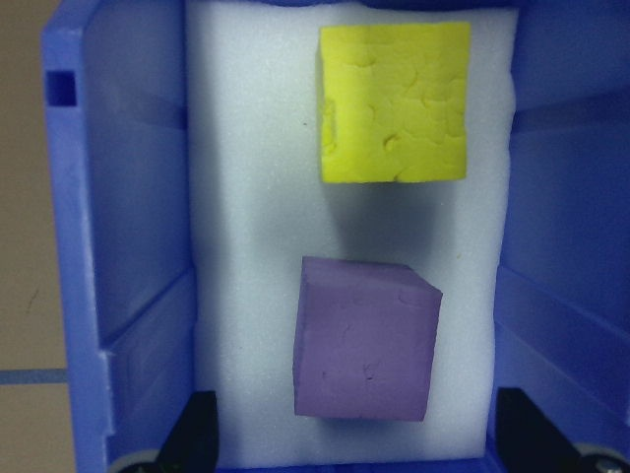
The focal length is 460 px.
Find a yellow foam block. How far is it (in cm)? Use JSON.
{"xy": [395, 78], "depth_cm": 18.4}
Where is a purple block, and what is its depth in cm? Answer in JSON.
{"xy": [366, 329], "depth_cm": 20.1}
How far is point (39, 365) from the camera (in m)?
0.299
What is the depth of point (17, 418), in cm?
30.5
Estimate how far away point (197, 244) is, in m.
0.250
